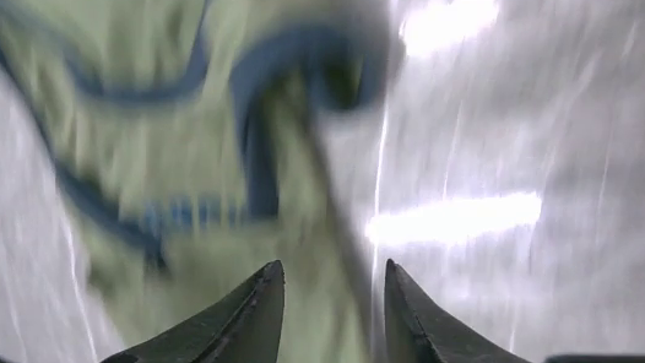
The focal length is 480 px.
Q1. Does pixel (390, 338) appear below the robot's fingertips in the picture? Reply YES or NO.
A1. YES

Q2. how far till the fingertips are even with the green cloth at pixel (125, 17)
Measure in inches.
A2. roughly 7.4 inches

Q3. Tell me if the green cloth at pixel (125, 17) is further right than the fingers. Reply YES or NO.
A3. NO

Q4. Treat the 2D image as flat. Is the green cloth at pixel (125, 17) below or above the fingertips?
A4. above

